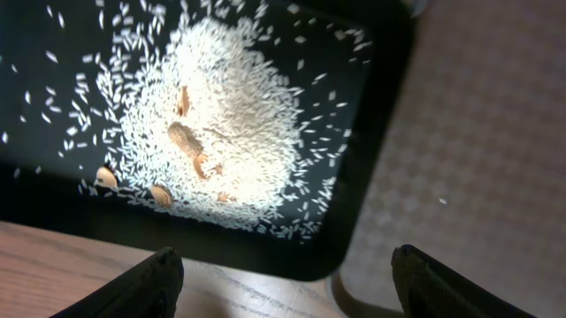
Question: If I'm looking through this camera, how far away is the point at (503, 34)?
Answer: About 209 mm

Question: If I'm looking through this camera, how far away is the point at (311, 206)?
Answer: About 220 mm

Question: If I'm looking through this camera, how far away is the point at (58, 281)?
Answer: About 217 mm

Question: If I'm looking through this camera, how far away is the point at (279, 176)?
Answer: About 212 mm

Question: If I'm looking through this camera, how far away is the point at (240, 169)?
Answer: About 206 mm

Question: If I'm looking through this camera, how far away is the point at (146, 276)?
Answer: About 76 mm

Question: what is distance of the point at (63, 170) to the camera
Answer: About 201 mm

Question: dist the point at (240, 169) to the point at (279, 176)?
Answer: About 28 mm

